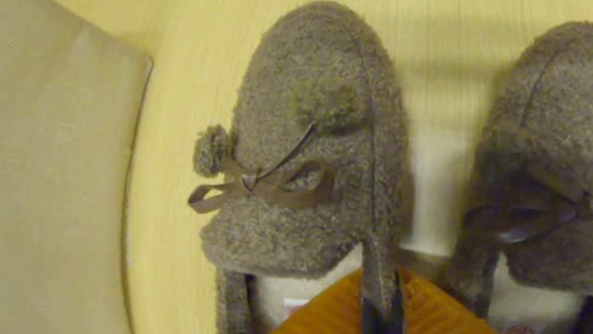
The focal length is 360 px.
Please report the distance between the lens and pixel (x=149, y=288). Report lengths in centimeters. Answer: 22.2
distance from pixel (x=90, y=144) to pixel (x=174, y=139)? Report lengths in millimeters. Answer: 60
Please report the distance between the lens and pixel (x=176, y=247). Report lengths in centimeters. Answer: 21.6
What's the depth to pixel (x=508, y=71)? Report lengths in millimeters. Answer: 163
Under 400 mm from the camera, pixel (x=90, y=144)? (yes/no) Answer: Yes.
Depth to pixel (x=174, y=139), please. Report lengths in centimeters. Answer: 22.6
